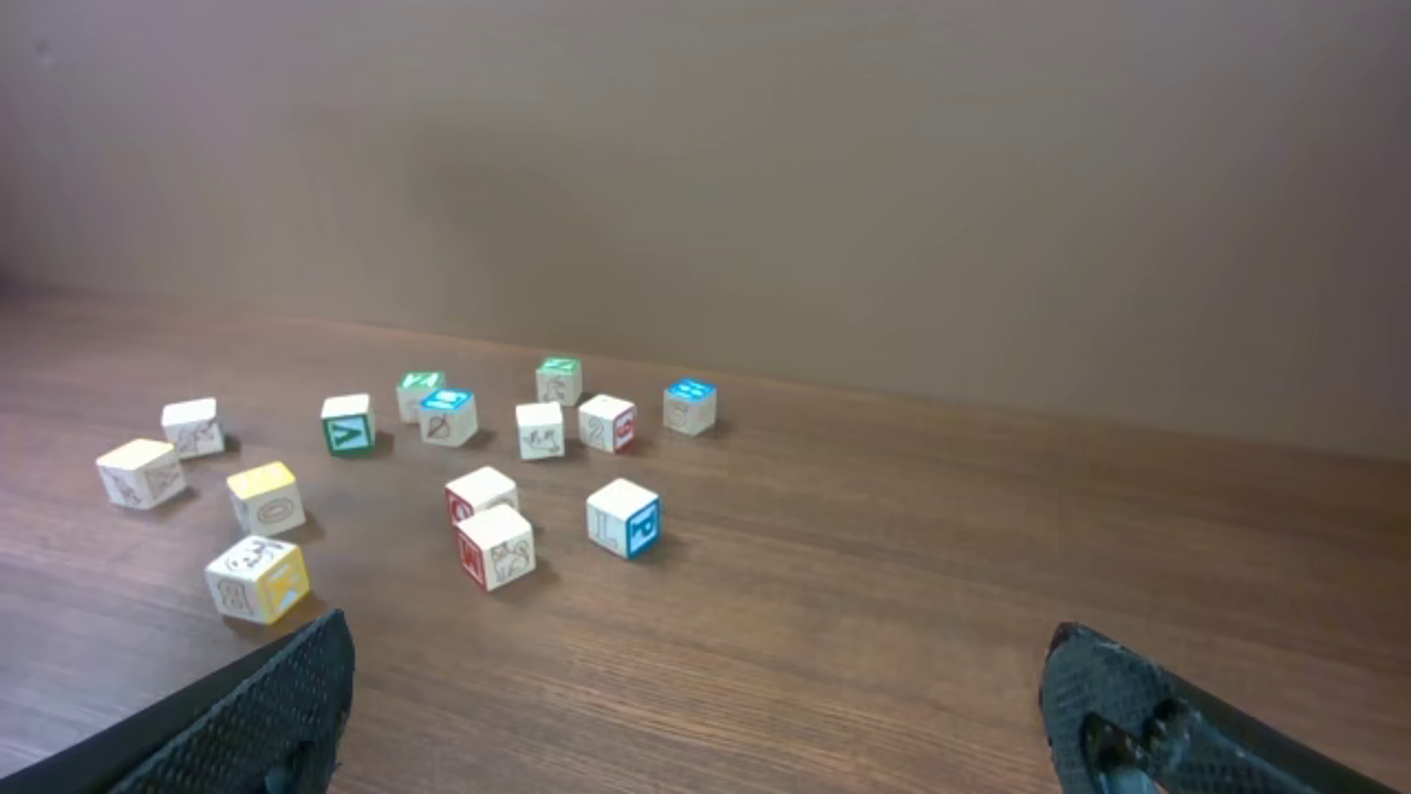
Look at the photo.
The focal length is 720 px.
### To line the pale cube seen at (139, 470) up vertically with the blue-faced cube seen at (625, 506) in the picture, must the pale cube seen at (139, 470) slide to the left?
No

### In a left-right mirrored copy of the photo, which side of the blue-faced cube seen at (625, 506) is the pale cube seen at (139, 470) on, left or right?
Right

